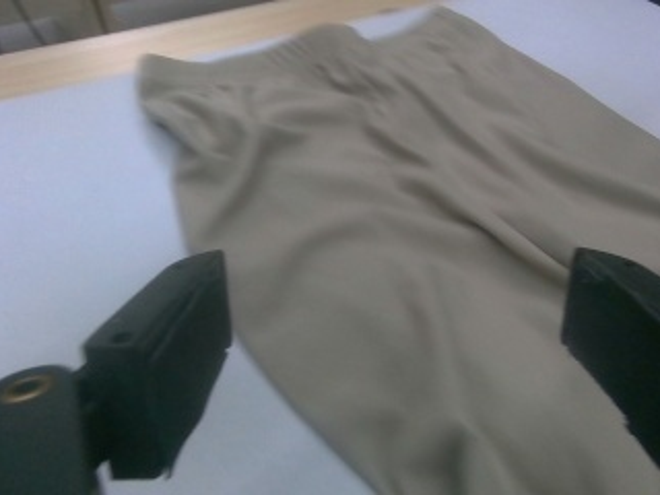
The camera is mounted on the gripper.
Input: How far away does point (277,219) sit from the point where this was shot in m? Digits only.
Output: 0.237
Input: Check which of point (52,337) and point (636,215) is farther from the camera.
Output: point (636,215)
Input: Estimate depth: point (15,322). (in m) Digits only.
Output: 0.192
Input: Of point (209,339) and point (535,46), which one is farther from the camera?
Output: point (535,46)
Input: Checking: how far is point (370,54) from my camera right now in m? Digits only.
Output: 0.352
